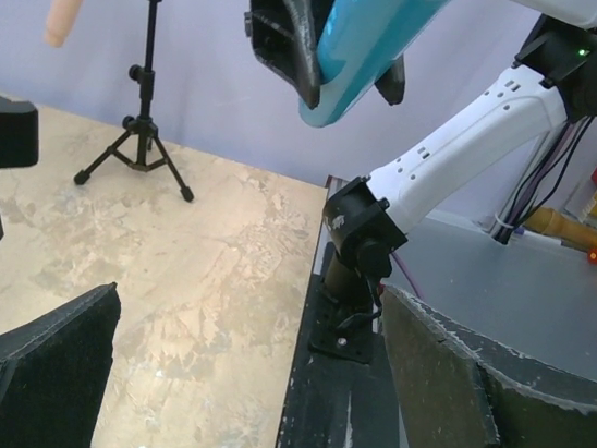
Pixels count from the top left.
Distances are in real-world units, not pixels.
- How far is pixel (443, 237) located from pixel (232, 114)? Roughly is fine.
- ~405 millimeters
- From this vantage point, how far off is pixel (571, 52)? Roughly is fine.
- About 427 millimeters from the camera.
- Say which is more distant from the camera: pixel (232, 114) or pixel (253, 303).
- Looks like pixel (232, 114).
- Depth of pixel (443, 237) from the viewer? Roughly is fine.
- Around 762 millimeters.
